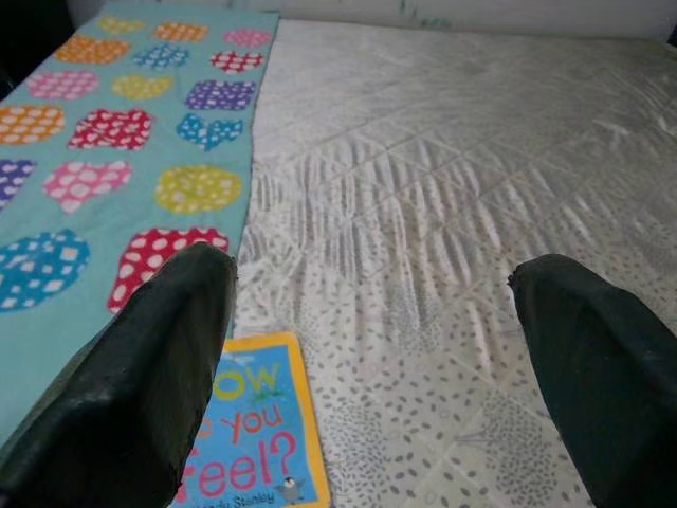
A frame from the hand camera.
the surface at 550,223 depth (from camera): 67.6 cm
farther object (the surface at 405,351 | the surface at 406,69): the surface at 406,69
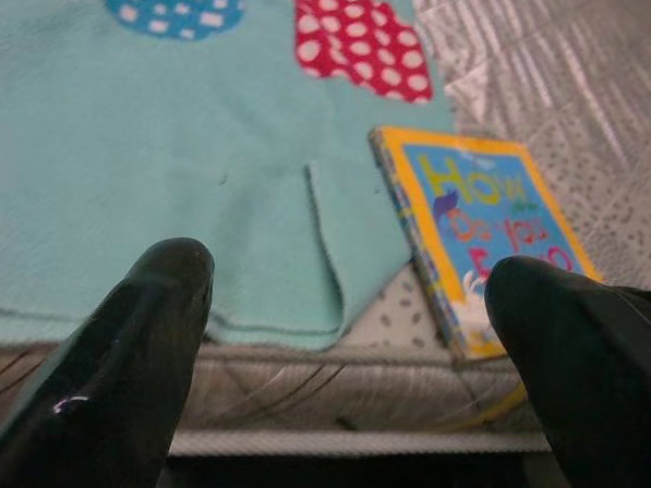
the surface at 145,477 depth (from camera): 6.9 cm
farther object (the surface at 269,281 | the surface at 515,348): the surface at 269,281
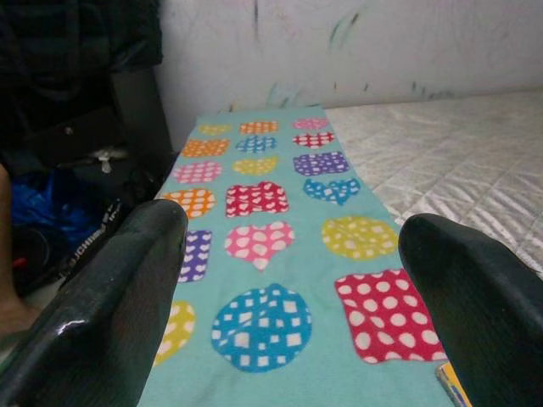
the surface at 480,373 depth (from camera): 6.8 cm
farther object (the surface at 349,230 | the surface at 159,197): the surface at 159,197
